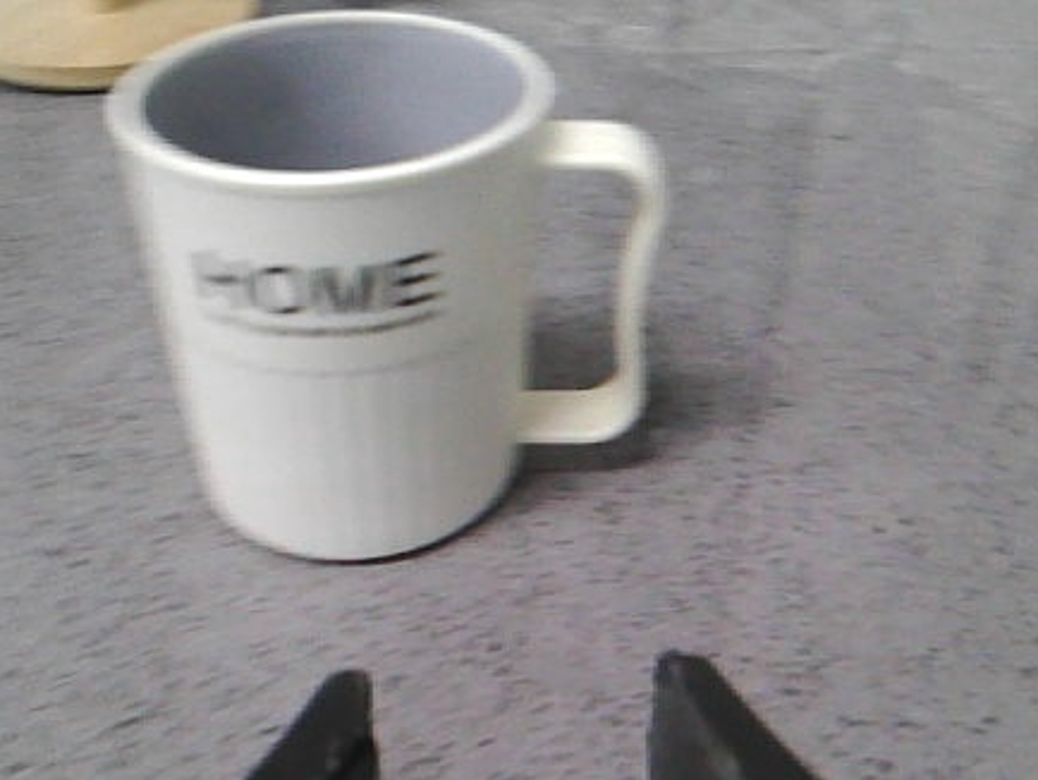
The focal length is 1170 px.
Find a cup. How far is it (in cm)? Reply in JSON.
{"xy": [398, 278], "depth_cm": 21.6}
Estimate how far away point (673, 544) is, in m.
0.269
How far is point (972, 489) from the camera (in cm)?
28.4
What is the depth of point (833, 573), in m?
0.262
